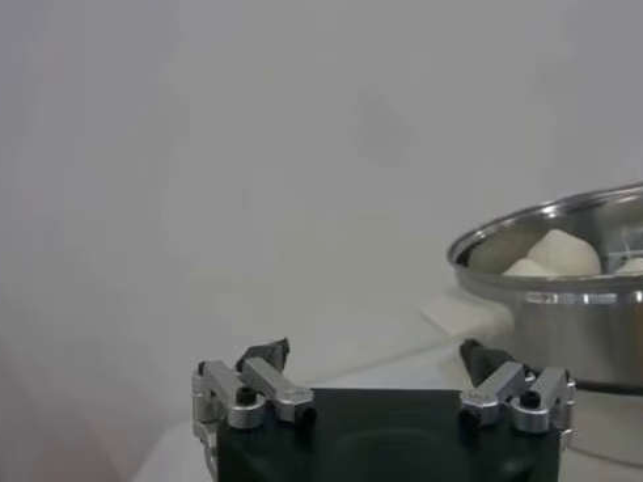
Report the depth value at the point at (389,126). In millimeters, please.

Looks like 624 millimeters.

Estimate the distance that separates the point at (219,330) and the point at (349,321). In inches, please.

Around 8 inches, point to point.

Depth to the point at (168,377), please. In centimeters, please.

About 70 centimeters.

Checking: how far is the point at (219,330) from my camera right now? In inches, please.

That's 27 inches.

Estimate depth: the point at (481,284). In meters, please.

Looks like 0.31 meters.

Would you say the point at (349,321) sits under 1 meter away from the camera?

yes

